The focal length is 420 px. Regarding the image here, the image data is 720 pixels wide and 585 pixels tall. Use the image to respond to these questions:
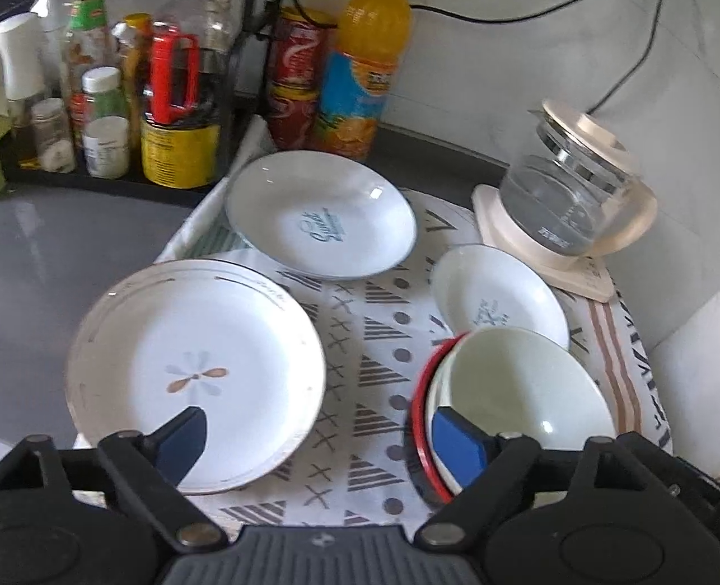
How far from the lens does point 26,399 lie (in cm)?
26.4

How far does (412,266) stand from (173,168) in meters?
0.28

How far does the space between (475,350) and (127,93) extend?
0.44m

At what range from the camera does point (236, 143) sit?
433 millimetres

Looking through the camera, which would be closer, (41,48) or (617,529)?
(617,529)

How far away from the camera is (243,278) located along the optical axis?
365 mm

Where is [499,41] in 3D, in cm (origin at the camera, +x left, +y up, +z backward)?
(-19.6, 34.1, -47.3)

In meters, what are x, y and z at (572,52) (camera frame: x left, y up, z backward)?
(-0.308, 0.340, -0.466)

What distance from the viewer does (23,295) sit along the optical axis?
317 millimetres

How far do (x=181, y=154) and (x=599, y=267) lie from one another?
0.58m

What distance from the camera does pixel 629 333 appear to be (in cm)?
53.1

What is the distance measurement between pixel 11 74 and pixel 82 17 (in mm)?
108

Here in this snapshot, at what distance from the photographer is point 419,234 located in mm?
510

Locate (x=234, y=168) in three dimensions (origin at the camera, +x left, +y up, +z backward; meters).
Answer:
(0.131, 0.134, -0.421)

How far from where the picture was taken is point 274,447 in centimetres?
29.0

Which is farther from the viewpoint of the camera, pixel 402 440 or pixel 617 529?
pixel 402 440

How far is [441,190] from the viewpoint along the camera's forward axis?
0.58 meters

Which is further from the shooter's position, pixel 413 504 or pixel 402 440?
pixel 402 440

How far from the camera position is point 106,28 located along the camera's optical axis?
0.34 metres

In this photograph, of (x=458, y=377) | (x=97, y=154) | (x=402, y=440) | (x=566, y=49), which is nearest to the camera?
(x=458, y=377)

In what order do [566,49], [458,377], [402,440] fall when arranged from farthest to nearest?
[566,49]
[402,440]
[458,377]

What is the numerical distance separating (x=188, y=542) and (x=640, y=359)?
634mm

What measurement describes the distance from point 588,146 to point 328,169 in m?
0.31
